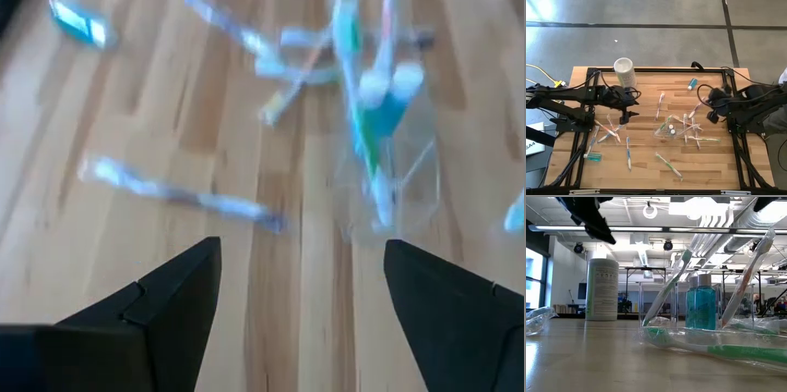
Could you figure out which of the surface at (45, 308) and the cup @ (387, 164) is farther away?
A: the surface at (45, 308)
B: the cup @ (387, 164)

B

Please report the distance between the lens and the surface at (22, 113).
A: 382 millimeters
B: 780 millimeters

A

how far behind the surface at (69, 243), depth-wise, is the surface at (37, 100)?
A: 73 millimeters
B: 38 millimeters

A

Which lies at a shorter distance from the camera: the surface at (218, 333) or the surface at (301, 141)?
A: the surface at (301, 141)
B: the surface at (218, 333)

B

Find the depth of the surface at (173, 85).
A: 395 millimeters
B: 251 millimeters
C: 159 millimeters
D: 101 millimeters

A

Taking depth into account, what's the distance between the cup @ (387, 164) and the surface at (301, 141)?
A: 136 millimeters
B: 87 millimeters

B

